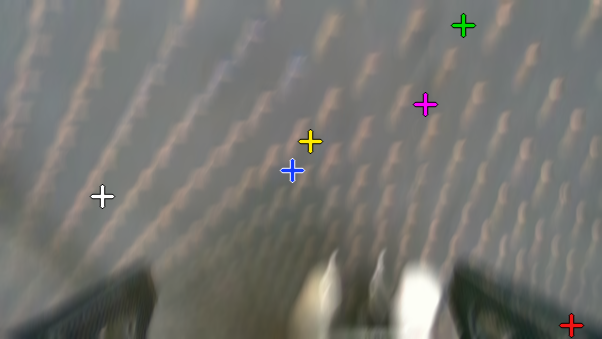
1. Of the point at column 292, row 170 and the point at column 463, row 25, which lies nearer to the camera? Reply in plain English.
The point at column 292, row 170 and the point at column 463, row 25 differ in depth, and the closer of them is the point at column 463, row 25.
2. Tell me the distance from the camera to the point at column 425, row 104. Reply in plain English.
The distance from the camera to the point at column 425, row 104 is 11.5 cm.
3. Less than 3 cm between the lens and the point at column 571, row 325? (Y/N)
N
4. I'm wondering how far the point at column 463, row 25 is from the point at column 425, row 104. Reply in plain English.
The actual distance between the point at column 425, row 104 and the point at column 463, row 25 is close to 2.8 cm.
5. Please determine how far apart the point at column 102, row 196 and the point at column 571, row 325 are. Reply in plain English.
The distance from the point at column 102, row 196 to the point at column 571, row 325 is 18.6 cm.
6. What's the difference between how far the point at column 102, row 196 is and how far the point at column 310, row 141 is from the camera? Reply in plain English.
In this image, the point at column 102, row 196 is behind the point at column 310, row 141 by roughly 3.1 cm.
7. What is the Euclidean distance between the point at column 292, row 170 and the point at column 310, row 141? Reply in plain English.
Measured in 3D, the distance from the point at column 292, row 170 to the point at column 310, row 141 is 1.8 cm.
